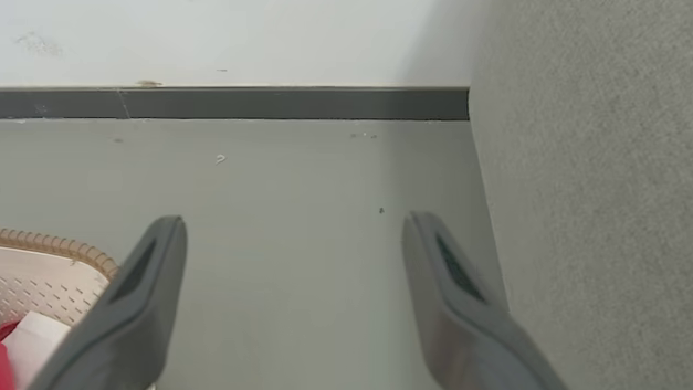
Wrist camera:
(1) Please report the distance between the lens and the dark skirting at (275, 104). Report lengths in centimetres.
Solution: 58.7 cm
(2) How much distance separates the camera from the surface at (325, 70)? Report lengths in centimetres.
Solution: 55.8 cm
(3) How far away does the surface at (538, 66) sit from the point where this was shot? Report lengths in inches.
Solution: 12.2 in
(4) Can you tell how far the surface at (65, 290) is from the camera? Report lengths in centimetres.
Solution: 35.8 cm
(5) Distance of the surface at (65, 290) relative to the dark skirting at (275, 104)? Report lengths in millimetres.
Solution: 304 mm
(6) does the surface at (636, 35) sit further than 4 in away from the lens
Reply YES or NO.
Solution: YES
